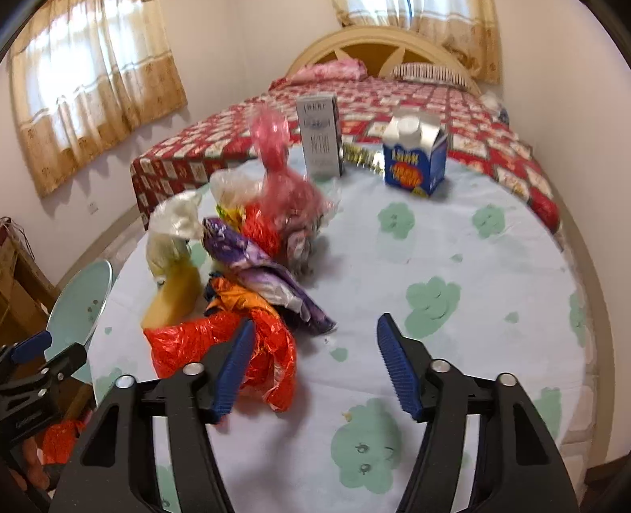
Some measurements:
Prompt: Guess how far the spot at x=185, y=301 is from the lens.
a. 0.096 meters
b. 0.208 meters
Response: b

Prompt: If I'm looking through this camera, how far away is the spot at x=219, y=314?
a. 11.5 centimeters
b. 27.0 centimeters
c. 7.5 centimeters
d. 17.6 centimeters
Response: d

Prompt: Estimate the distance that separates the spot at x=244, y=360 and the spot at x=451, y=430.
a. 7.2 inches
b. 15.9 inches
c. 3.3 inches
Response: c

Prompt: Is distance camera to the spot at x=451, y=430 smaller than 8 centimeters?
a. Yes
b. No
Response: a

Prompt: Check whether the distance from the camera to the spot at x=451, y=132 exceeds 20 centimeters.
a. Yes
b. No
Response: a

